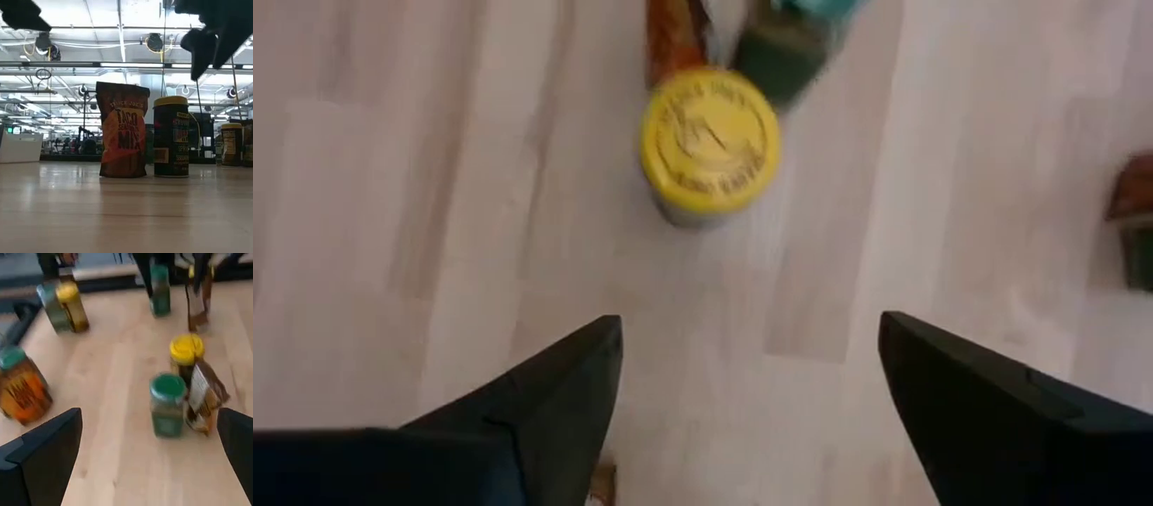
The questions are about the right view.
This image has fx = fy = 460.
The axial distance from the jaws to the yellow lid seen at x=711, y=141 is 61mm.
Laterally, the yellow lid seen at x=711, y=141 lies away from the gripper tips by 9mm to the left.
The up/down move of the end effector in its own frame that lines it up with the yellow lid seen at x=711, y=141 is 37mm up.
